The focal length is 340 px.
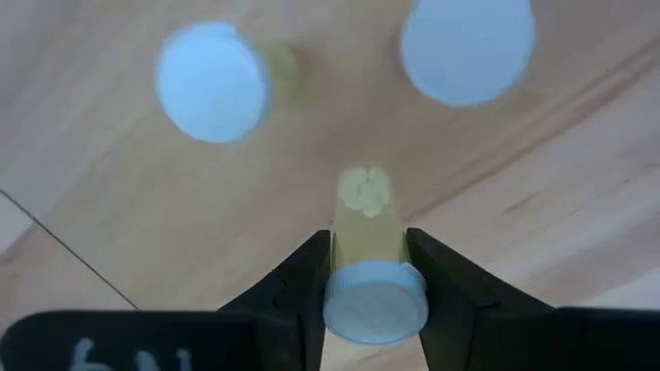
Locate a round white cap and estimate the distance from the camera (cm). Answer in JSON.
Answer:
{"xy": [371, 295], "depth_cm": 7.4}

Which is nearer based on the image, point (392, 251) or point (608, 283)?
point (392, 251)

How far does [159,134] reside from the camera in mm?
145

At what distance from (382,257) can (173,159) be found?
0.111m

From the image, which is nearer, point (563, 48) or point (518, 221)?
point (563, 48)

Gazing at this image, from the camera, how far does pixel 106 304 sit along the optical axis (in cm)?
25.3

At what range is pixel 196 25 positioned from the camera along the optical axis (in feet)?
0.411

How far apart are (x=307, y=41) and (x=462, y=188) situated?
0.118 metres

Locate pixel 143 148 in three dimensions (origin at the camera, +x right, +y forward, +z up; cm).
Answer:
(-8.5, 14.8, 1.8)

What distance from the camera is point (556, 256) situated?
0.662 ft

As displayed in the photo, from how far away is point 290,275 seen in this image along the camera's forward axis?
2.89 inches

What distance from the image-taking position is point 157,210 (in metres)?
0.161

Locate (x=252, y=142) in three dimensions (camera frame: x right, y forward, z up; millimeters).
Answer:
(-35, 143, 20)

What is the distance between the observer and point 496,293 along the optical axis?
2.55 inches

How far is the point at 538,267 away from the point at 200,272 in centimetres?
19.9

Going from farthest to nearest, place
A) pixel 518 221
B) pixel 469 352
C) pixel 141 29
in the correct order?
pixel 518 221 > pixel 141 29 > pixel 469 352

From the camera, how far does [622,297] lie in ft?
0.687

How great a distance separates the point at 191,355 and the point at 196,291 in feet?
0.521
